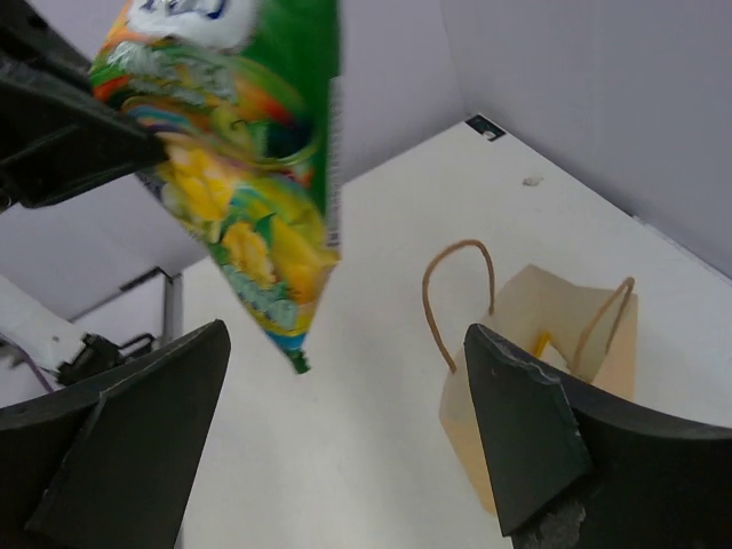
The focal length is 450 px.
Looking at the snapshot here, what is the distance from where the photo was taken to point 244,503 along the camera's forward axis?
537 millimetres

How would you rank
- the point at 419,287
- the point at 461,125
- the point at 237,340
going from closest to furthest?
the point at 419,287 → the point at 237,340 → the point at 461,125

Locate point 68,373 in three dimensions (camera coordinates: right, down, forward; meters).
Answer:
(-0.409, 0.126, 0.608)

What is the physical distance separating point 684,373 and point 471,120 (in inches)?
24.73

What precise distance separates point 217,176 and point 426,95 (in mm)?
828

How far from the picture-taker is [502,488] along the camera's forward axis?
0.367 ft

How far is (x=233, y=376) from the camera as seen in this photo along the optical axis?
0.681 meters

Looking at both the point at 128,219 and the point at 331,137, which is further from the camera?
the point at 128,219

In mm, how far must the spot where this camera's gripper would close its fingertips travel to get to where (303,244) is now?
34

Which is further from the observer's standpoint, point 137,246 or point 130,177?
point 137,246

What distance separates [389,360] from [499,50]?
52.6 cm

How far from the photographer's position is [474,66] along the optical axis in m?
0.822

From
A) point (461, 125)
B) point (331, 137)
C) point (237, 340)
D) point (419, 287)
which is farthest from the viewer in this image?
point (461, 125)

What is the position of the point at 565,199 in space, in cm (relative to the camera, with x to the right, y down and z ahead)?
(30.1, -12.4, 67.4)

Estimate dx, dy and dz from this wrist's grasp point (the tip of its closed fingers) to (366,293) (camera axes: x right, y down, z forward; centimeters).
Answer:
(0.7, 0.2, 54.6)

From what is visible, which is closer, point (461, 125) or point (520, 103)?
point (520, 103)

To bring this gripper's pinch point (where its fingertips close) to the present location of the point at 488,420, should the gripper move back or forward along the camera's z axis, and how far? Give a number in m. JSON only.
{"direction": "back", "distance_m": 0.025}

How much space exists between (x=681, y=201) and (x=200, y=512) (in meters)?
0.694

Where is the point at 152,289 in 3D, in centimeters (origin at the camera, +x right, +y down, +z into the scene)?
(-44.3, 1.8, 92.3)

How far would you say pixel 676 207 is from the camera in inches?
21.15

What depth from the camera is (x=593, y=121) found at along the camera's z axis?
0.603 metres

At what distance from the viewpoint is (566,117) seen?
64.9 cm

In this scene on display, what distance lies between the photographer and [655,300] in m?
0.516

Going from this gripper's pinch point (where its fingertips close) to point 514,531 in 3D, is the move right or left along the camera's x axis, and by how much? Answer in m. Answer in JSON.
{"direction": "right", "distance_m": 0.041}

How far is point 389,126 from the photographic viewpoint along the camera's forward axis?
0.919 m

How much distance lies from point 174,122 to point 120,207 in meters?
0.807

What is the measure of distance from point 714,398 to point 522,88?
1.707 ft
